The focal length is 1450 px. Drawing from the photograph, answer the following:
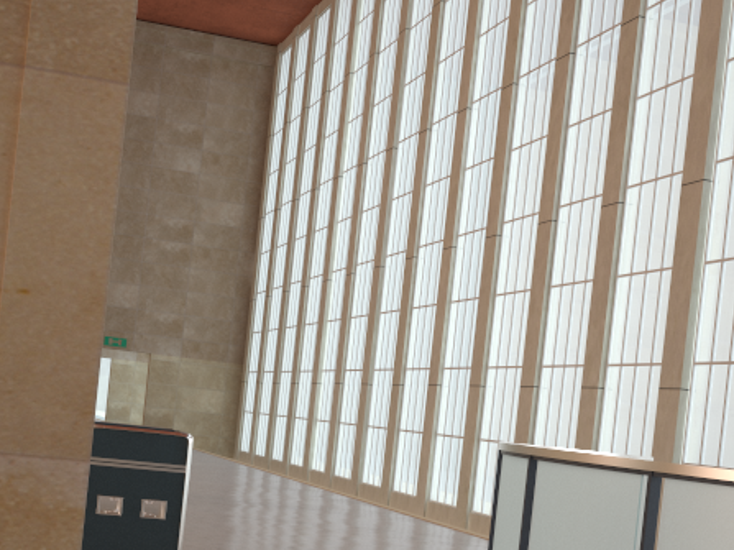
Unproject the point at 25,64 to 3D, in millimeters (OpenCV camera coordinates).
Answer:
(-1809, -1099, 8079)

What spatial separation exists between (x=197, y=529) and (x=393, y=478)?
18.7 meters

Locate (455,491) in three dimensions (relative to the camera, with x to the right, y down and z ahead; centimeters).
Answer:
(212, 519, 3455)

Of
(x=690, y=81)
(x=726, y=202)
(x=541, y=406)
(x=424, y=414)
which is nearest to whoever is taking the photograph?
(x=726, y=202)

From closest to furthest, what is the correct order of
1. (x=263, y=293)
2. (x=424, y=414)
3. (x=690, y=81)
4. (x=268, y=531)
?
(x=268, y=531) < (x=690, y=81) < (x=424, y=414) < (x=263, y=293)

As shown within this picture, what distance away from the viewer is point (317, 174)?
174 ft

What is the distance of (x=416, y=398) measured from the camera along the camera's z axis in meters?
38.5

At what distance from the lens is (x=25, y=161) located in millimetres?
8042

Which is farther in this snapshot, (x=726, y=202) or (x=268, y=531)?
(x=726, y=202)

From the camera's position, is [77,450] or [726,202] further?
[726,202]

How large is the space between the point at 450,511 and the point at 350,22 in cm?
2205

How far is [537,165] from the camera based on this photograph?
106ft

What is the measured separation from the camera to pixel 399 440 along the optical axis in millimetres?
39545

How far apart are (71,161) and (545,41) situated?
25.8 metres

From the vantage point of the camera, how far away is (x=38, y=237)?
803cm

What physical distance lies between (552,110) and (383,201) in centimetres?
1300

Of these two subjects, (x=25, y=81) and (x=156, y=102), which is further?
(x=156, y=102)

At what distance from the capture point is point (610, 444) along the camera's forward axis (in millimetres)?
26583

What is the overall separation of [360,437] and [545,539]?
30.1 m

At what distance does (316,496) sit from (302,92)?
91.1ft

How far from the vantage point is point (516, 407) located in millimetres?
31451

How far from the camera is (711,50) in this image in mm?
24696

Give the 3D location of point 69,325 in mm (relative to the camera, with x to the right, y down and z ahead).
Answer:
(-1607, 285, 8031)
